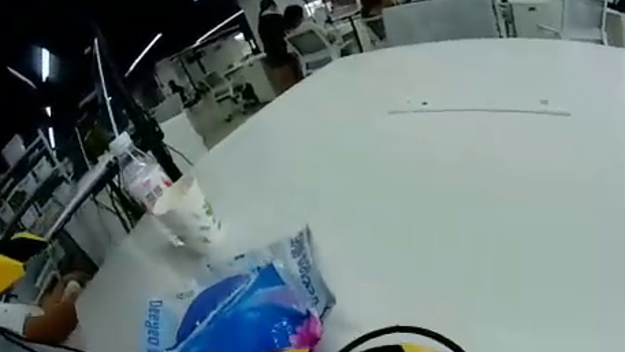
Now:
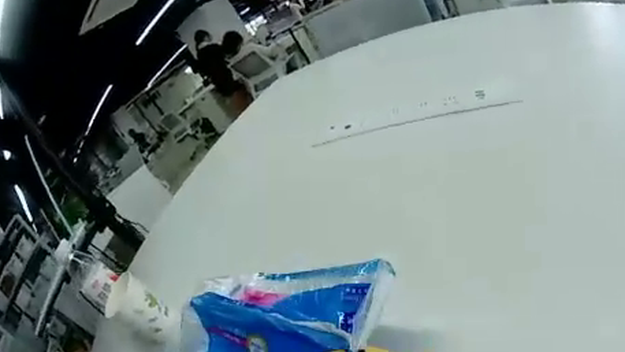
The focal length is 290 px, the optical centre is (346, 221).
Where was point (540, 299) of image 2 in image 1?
[585, 248]
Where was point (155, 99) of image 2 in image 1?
[200, 57]
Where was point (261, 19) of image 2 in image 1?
[320, 3]
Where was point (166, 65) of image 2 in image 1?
[218, 26]
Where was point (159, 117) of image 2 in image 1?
[201, 75]
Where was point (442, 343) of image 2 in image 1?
[510, 267]
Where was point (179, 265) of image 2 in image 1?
[233, 191]
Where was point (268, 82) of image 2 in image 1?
[321, 63]
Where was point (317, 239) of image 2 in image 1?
[395, 180]
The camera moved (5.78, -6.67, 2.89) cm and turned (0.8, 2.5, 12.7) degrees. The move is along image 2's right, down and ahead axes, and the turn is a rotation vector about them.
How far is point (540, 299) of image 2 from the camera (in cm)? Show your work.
Same point in image 1: (585, 248)
Lens distortion: too large to triangulate
Depth ≈ 14.9 cm
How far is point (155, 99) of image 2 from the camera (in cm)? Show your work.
Same point in image 1: (200, 57)
Lens distortion: too large to triangulate
Depth ≈ 410.6 cm
